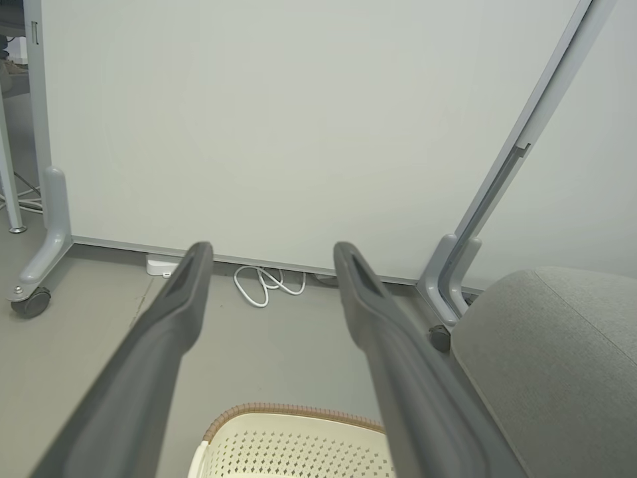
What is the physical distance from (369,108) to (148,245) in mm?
582

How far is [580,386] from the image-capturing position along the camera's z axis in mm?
447

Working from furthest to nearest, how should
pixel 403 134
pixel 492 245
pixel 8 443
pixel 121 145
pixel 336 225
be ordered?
pixel 492 245 → pixel 336 225 → pixel 403 134 → pixel 121 145 → pixel 8 443

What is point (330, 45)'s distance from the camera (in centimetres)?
57.8

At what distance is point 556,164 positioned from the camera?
80.0 cm

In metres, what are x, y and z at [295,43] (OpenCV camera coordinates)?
(-0.040, -0.351, 0.564)

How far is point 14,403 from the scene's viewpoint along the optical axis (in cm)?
44.0

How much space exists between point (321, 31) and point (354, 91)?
0.12 meters

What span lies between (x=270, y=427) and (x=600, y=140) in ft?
3.04

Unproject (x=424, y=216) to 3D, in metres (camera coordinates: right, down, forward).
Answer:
(0.260, -0.057, 0.827)

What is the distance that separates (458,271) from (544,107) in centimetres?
44.4

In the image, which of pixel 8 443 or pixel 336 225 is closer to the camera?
pixel 8 443

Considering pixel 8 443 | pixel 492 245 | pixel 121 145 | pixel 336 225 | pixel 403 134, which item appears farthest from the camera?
pixel 492 245

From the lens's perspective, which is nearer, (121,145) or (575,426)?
(575,426)

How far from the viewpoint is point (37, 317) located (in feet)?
1.86

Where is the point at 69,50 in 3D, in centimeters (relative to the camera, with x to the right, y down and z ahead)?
(-43.0, -32.7, 49.4)

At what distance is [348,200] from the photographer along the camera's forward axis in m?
0.76

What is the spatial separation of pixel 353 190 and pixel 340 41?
304 mm

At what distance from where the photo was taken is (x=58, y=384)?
48.6cm

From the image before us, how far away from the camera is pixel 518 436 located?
50.9 centimetres

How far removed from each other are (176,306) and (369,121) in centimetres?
66.4

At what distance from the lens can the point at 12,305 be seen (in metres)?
0.54

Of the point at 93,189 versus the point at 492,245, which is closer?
the point at 93,189
